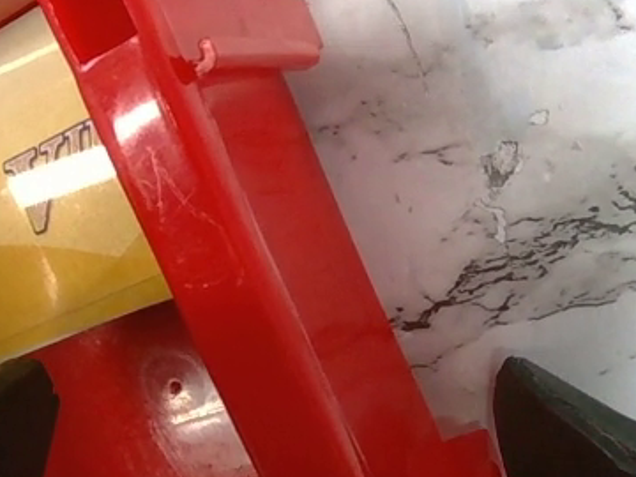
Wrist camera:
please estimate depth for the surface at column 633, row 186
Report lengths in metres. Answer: 0.139 m
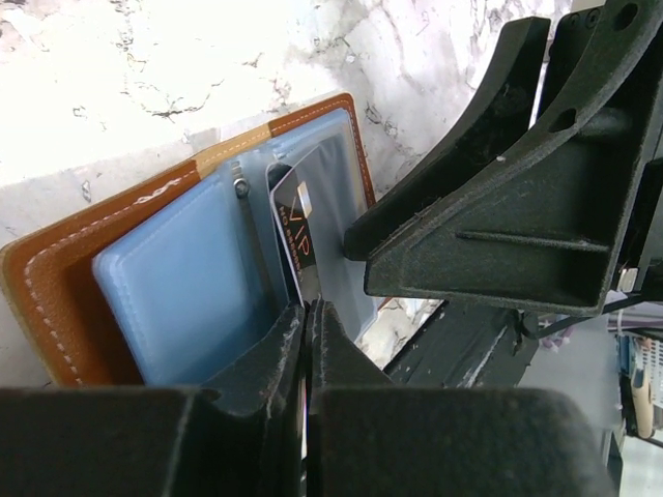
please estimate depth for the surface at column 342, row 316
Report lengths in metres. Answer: 0.186 m
